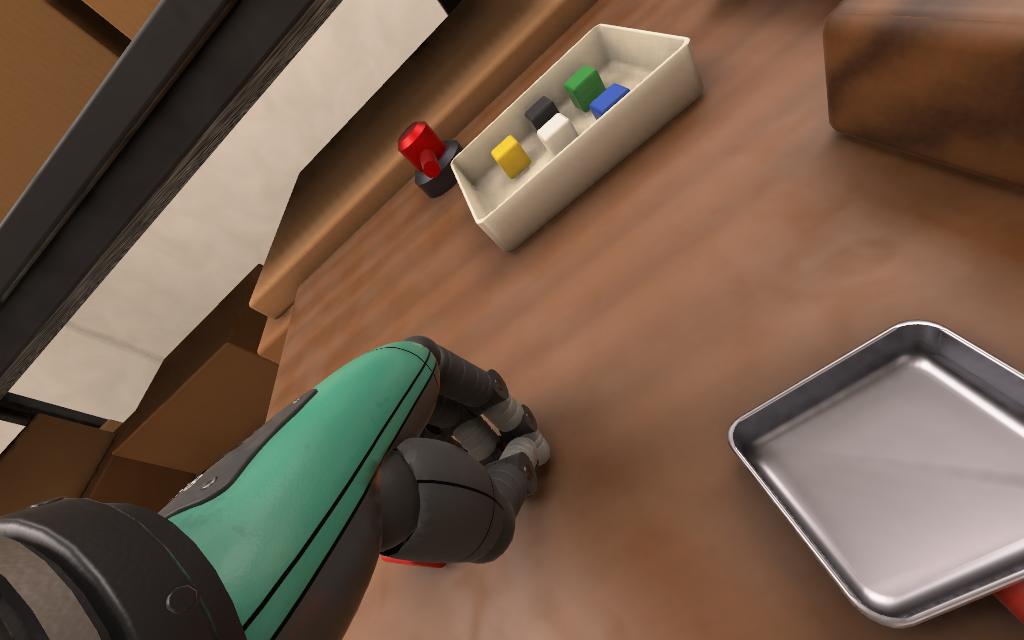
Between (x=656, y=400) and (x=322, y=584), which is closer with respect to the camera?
(x=322, y=584)

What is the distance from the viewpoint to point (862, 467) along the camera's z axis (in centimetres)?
12.5

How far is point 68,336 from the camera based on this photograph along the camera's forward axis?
11.414 ft

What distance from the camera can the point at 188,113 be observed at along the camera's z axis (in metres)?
0.489

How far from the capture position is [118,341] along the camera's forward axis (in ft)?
12.324

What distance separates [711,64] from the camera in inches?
11.06

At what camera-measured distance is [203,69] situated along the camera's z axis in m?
0.467

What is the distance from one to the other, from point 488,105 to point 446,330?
14.64 inches

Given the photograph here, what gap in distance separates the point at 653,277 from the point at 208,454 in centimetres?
168.9

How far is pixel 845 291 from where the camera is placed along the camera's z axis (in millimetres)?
155

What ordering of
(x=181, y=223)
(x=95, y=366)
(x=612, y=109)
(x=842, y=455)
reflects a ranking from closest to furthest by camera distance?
(x=842, y=455), (x=612, y=109), (x=181, y=223), (x=95, y=366)

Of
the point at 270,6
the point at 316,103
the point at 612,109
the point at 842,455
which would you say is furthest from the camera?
the point at 316,103

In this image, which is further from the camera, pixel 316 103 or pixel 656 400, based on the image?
pixel 316 103

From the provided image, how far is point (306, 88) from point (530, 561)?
3.643 m

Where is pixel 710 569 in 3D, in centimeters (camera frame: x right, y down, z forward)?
(6.9, 8.6, 13.6)

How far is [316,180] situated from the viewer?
2.727ft

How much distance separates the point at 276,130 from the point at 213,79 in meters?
3.172

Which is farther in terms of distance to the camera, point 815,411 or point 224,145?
point 224,145

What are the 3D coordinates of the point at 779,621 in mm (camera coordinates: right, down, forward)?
(82, 92, 119)

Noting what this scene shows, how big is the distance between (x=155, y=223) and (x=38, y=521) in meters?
4.344

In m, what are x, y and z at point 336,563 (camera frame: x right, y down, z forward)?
(-0.031, 0.043, 0.069)

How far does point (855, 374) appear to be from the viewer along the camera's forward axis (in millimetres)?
134

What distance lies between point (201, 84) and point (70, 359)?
4.553 metres
